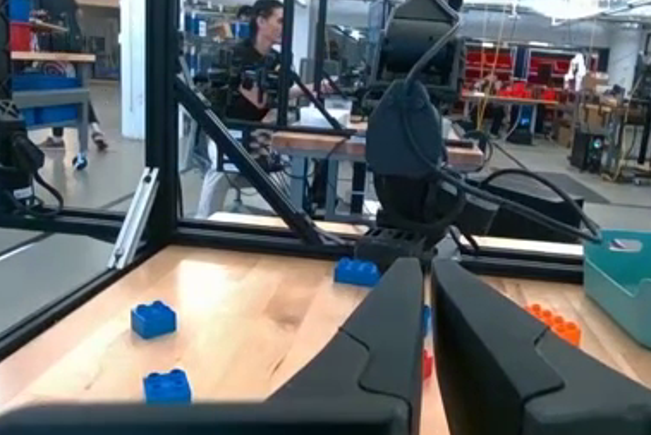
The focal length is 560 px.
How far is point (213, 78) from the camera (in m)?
2.422
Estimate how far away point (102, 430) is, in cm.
3.4
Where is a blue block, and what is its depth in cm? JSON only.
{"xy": [152, 315], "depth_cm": 53.8}
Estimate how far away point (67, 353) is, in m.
0.493
